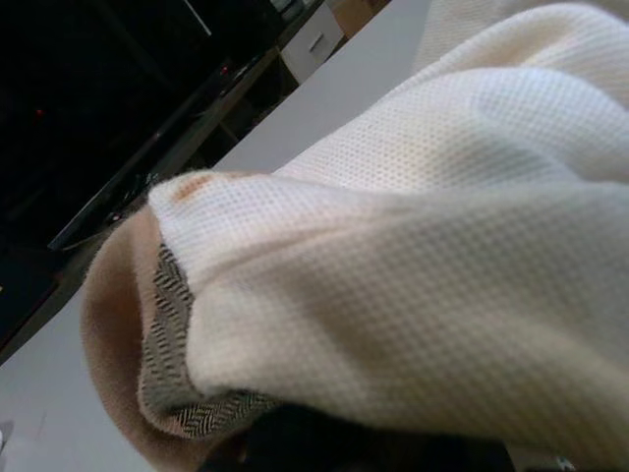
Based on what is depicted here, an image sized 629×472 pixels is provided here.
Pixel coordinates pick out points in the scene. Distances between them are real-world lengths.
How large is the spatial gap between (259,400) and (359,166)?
4.3 cm

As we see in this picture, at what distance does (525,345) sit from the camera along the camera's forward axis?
51 millimetres

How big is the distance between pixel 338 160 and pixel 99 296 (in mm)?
49

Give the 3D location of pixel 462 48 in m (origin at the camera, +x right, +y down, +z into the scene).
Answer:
(0.028, -0.036, 0.077)

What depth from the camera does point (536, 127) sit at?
0.205 feet

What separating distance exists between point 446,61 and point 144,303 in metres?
0.073

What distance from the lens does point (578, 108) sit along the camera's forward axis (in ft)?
0.210

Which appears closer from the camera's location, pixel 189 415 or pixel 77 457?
pixel 189 415

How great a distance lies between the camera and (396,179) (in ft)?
0.201

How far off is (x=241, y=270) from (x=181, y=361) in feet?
0.071

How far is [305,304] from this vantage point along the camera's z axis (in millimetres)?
55

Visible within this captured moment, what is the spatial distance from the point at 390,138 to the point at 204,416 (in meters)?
0.058

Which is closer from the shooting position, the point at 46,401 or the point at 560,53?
the point at 560,53

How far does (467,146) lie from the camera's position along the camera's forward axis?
6.0 cm

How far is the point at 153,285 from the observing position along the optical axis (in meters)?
0.070

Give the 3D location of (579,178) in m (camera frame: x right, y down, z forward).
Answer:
(0.041, -0.009, 0.064)

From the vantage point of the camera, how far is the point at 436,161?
0.198 feet

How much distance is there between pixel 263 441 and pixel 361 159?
0.162 feet

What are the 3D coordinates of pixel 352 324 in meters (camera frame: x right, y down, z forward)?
(0.005, 0.012, 0.054)

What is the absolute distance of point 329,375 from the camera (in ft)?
0.176

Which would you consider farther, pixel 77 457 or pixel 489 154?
pixel 77 457
